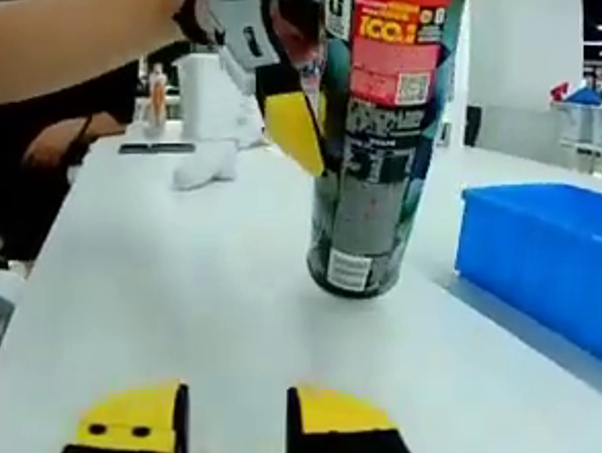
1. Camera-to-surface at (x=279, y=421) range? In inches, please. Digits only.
7.5
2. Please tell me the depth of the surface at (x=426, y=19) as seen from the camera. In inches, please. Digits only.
5.9
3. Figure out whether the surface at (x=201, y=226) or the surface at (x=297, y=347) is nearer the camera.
surface at (x=297, y=347)
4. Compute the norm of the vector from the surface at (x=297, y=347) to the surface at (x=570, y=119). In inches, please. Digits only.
107.5
